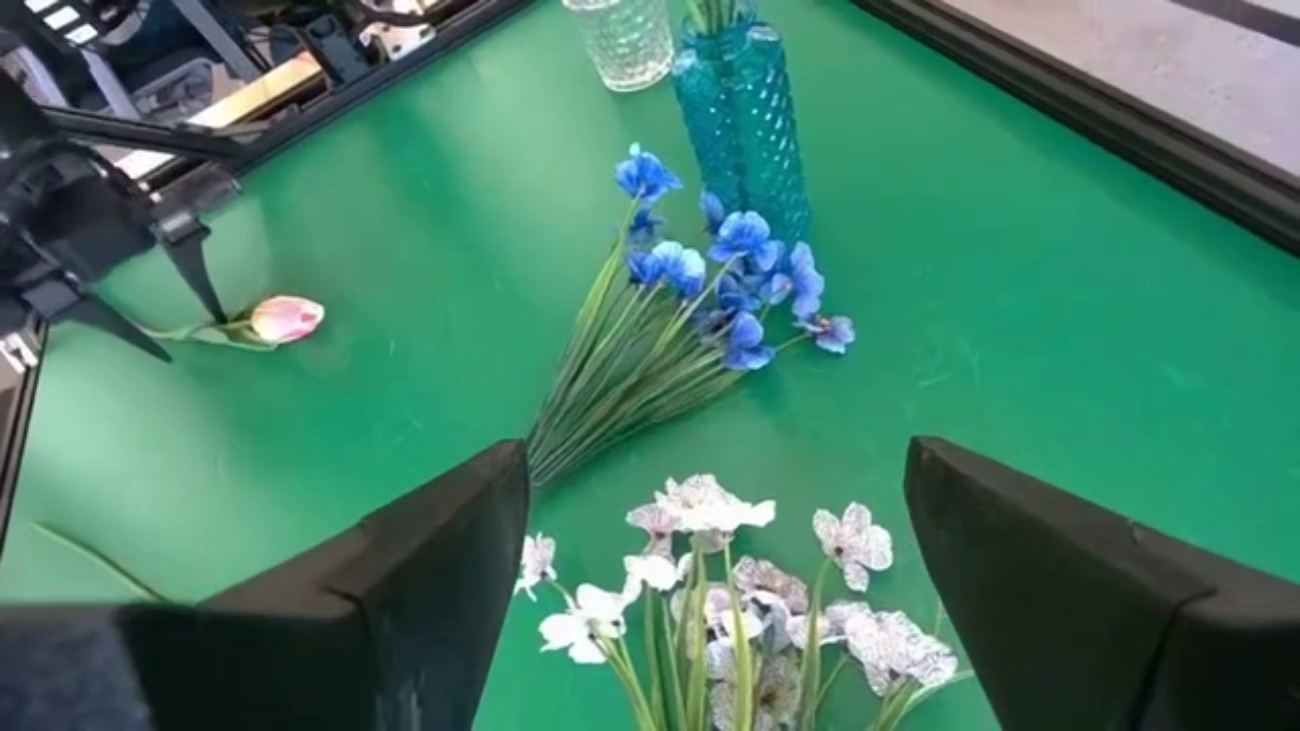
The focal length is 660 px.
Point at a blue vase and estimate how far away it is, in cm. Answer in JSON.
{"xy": [728, 68], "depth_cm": 29.4}
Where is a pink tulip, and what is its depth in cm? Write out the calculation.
Position in the image: (287, 317)
Opposite edges: (253, 326), (324, 308)
Span in pixels = √((324 − 253)² + (326 − 308)²) = 73 px
Actual span ≈ 5.4 cm
Distance = focal length × actual span ÷ span in pixels = 660 × 5.4 ÷ 73 = 48.8 cm
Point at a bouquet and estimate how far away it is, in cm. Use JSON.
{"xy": [738, 632], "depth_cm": 26.2}
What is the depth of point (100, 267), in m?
0.406
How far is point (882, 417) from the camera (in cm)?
31.5
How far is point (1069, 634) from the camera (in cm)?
7.1
